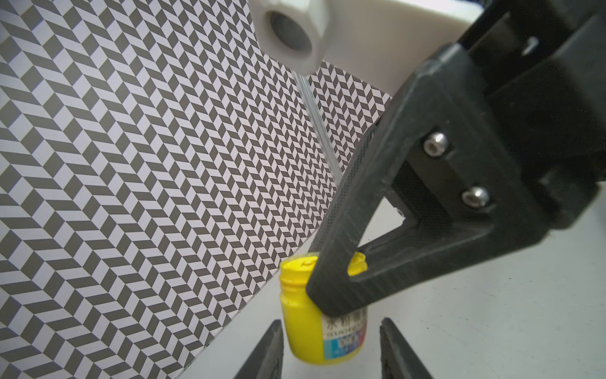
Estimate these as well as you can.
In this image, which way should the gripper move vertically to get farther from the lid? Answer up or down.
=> Down.
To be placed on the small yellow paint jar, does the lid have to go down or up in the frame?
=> Down.
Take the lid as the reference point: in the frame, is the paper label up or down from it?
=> Down.
